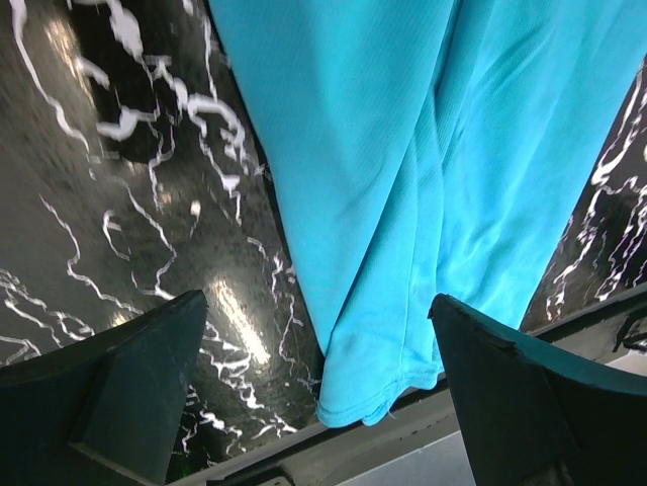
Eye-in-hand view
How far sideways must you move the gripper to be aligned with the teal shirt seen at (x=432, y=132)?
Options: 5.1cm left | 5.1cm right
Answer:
5.1cm right
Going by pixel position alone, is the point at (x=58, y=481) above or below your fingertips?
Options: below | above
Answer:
below
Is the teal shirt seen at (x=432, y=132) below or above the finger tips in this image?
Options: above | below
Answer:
above
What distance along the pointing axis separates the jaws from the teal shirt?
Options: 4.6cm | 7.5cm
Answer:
7.5cm
